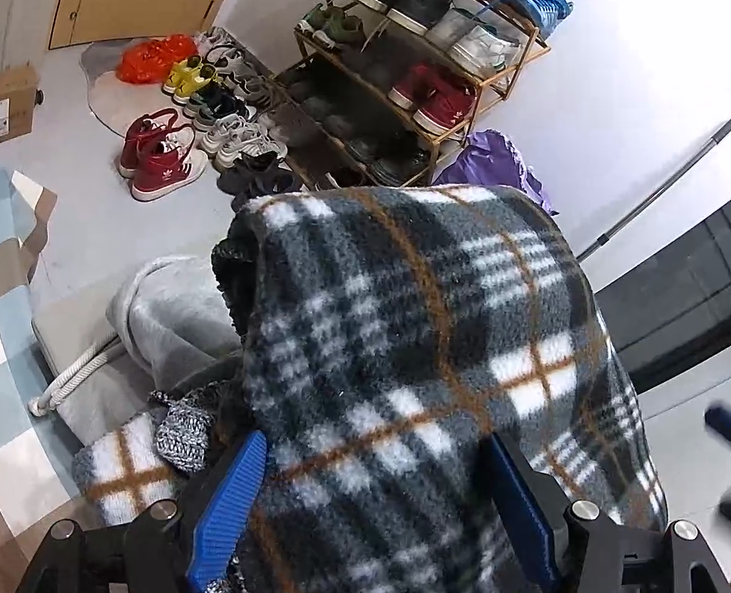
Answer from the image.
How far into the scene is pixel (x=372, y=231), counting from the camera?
about 4.1 inches

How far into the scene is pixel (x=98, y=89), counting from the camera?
about 33.6 inches

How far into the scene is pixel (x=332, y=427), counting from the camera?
about 3.7 inches

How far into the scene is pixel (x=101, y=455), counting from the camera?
about 3.6 inches

